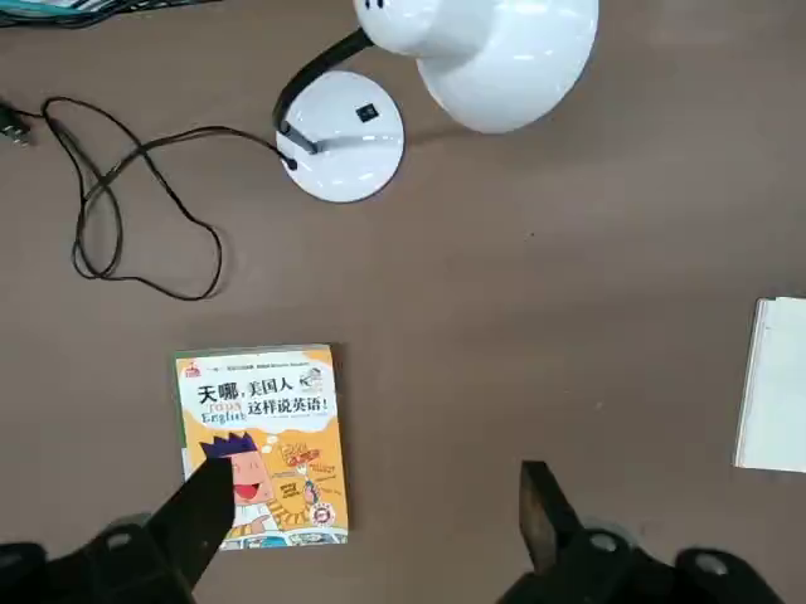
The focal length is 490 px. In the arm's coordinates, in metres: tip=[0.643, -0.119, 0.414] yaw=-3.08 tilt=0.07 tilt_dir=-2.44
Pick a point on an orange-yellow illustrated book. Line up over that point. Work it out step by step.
Orange-yellow illustrated book: pixel (256, 405)
Where the gripper would land: (384, 322)
Gap right in the picture ~ -0.145 m
Gap up in the picture ~ -0.089 m
Picture right, in the arm's axes = (cos(yaw), sin(yaw)) = (cos(-3.08), sin(-3.08)) = (-0.998, -0.062)
Picture up, in the arm's axes = (-sin(yaw), cos(yaw)) = (0.062, -0.998)
Move = gap right * picture right + gap up * picture up = -0.145 * (-0.998, -0.062) + (-0.089) * (0.062, -0.998) = (0.139, 0.098) m
New position = tip + move = (0.643, -0.119) + (0.139, 0.098) = (0.782, -0.021) m
Distance to move = sqrt(0.139**2 + 0.098**2) = 0.170 m
Lined up before the move (within 0.02 m)? 0.170 >= 0.02, so no
